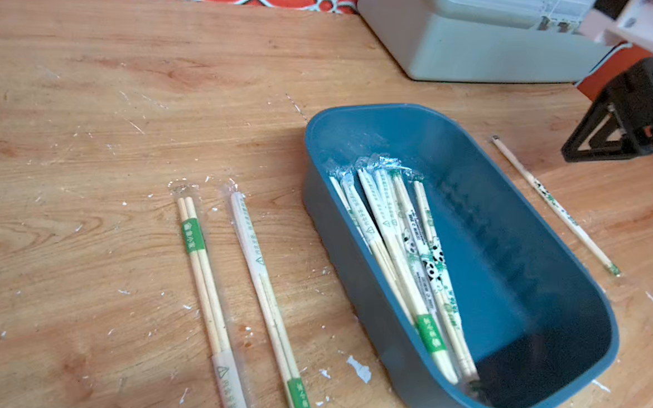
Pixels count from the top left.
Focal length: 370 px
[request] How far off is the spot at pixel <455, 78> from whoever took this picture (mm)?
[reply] 545 mm
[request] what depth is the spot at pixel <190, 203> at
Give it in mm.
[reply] 291 mm
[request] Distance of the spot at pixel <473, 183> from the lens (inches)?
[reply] 13.3 in
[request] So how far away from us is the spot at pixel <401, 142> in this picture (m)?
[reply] 0.366 m
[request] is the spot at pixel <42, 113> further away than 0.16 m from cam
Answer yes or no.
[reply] Yes
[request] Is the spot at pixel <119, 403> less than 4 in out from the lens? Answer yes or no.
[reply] No
